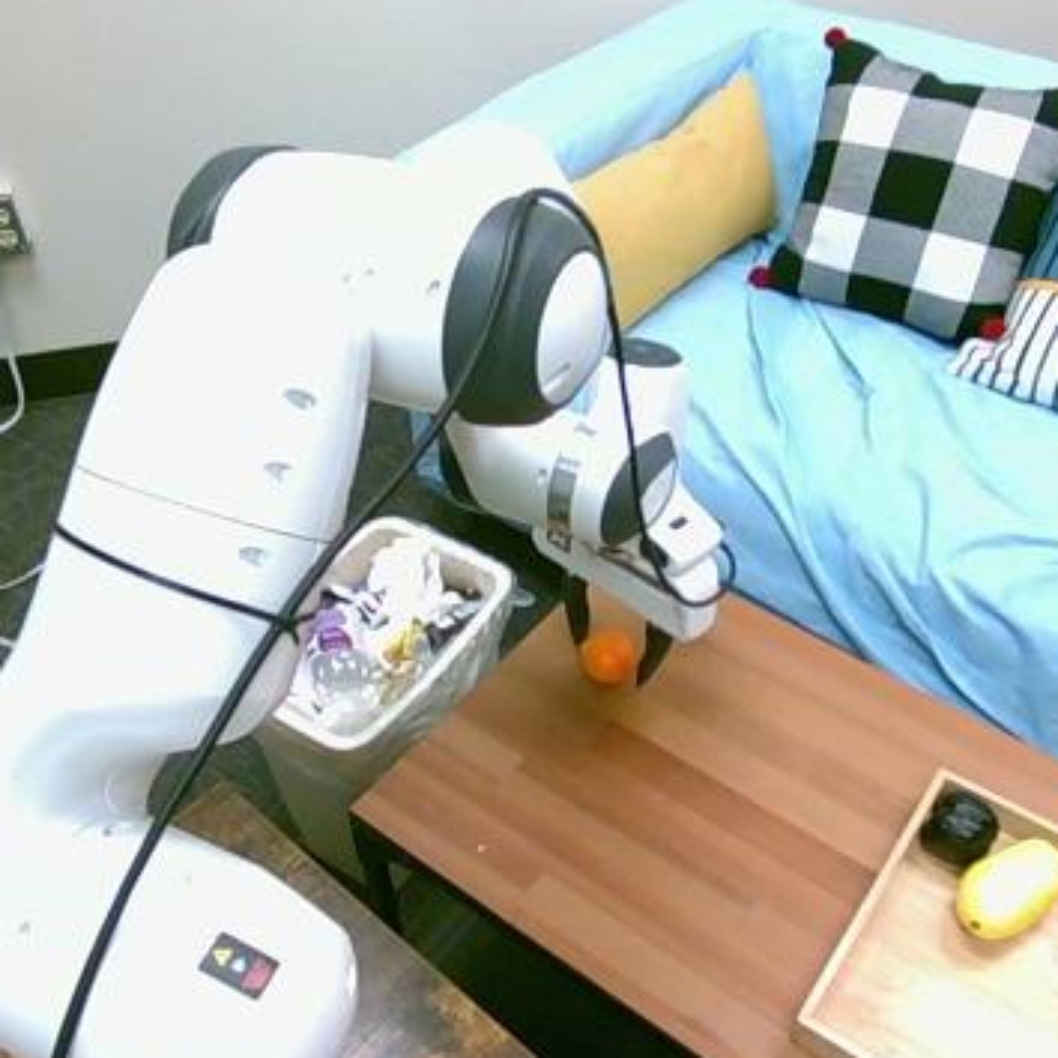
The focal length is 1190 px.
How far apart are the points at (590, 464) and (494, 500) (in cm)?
8.7
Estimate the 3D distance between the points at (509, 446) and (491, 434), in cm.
1.8
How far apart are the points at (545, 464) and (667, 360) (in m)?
0.136
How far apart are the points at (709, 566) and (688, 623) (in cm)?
5.3
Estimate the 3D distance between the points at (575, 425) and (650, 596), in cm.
20.9
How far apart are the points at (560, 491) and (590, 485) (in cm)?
2.5
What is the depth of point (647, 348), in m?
0.967
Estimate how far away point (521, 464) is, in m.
0.926
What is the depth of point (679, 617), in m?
1.057
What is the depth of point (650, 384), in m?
0.940
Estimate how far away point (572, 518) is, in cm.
92.6
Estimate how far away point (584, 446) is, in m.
0.916
